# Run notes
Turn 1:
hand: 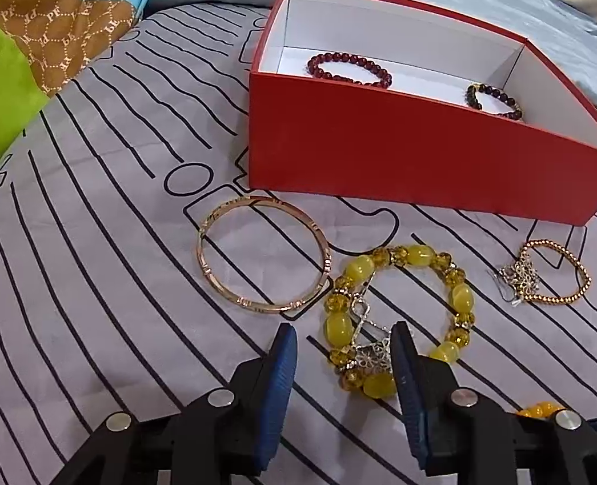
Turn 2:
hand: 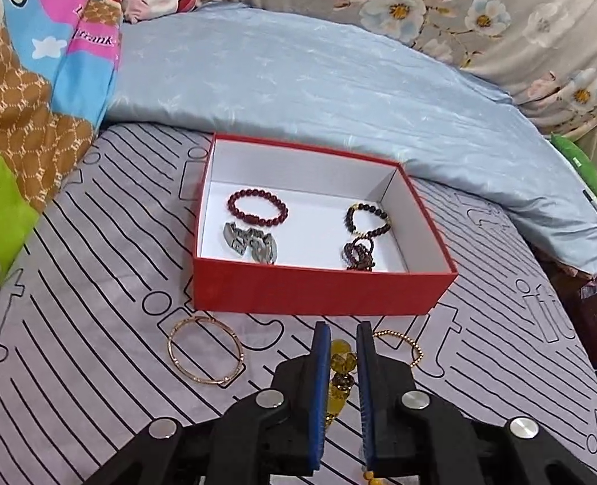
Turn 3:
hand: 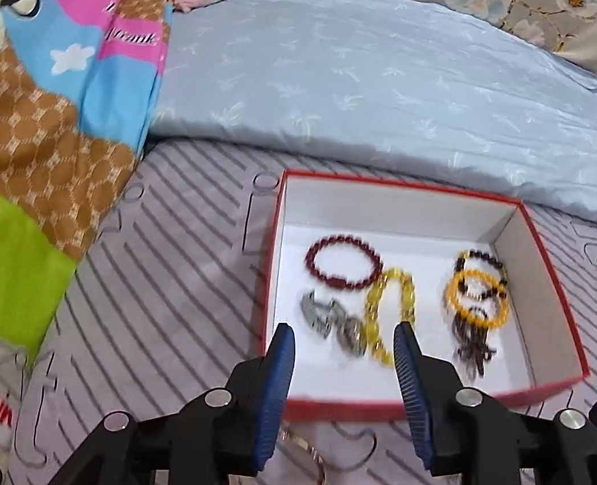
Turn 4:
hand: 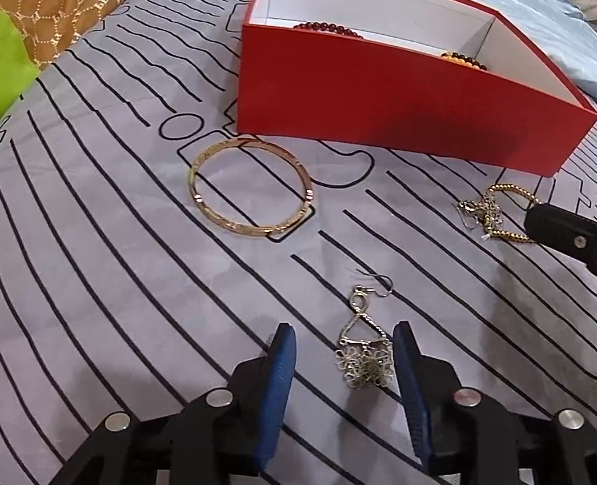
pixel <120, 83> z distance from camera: 201 millimetres.
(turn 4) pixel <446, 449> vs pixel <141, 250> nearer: Pixel <446, 449>.
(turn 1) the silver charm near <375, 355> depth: 132 millimetres.
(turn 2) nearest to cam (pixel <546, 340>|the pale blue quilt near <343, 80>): Pixel <546, 340>.
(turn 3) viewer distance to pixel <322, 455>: 204 millimetres.
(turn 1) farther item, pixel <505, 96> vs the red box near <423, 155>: Pixel <505, 96>.
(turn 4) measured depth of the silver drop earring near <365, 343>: 135 millimetres.
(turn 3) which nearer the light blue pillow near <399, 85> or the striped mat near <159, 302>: The striped mat.
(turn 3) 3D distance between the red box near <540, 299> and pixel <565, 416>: 240 millimetres.
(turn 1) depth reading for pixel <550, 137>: 132 millimetres.
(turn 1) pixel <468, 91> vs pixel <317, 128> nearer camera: Pixel <317, 128>.
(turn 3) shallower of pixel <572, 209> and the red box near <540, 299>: The red box near <540, 299>.
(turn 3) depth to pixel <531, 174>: 372 millimetres.
